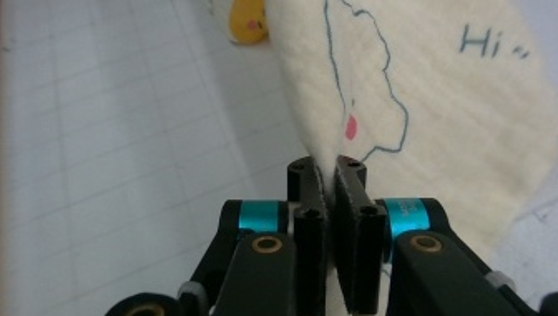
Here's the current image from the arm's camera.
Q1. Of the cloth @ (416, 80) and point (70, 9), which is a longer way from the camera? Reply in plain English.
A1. Point (70, 9) is farther.

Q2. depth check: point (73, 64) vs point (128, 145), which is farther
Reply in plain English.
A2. Point (73, 64), I'd say.

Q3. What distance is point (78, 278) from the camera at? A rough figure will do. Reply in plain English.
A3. Maybe 13 cm.

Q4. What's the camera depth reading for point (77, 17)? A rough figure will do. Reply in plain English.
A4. Estimated at 22 cm.

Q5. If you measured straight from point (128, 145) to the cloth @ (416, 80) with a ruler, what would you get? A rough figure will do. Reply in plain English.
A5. approx 13 cm

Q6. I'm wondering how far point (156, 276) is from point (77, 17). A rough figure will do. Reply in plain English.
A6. It comes to 18 cm.

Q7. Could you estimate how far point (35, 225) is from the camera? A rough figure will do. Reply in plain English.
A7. Roughly 15 cm from the viewpoint.

